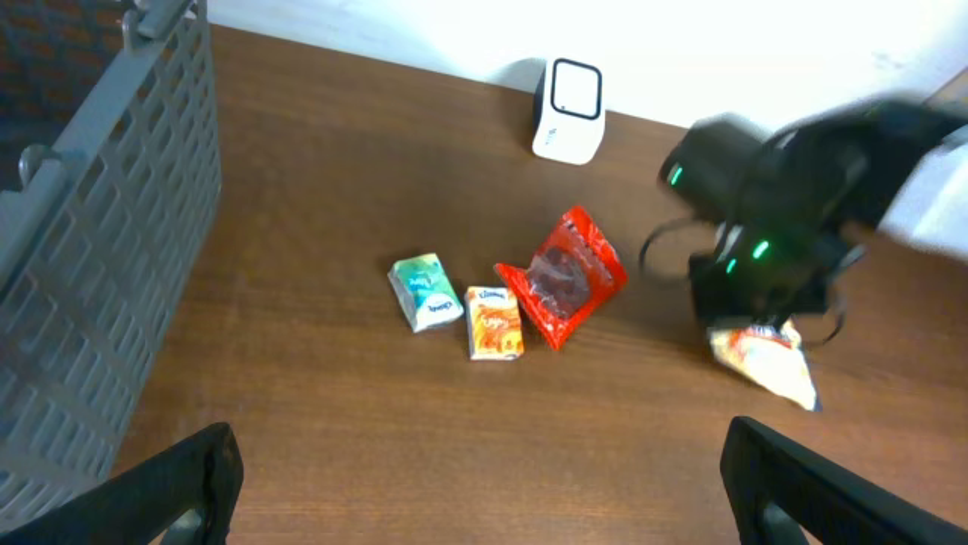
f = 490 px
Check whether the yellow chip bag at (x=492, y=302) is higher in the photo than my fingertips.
Yes
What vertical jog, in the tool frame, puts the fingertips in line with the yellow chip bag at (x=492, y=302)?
Down by 180 mm
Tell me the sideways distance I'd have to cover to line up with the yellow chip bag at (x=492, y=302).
Right by 6 mm
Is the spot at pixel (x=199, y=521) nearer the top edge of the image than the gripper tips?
No
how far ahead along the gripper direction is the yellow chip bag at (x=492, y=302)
375 mm
